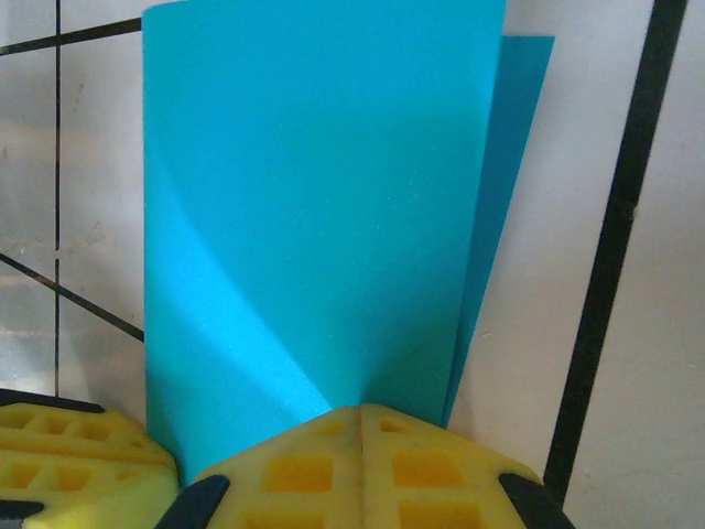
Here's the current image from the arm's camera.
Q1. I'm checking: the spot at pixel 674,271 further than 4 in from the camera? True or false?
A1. False

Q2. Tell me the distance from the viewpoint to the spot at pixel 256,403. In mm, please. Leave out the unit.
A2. 112

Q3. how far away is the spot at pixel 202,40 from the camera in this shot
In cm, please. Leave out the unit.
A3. 10.0

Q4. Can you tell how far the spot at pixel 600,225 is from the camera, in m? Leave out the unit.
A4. 0.066

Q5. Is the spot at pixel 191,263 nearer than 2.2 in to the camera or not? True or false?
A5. False

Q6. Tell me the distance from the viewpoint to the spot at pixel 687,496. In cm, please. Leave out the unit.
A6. 6.3

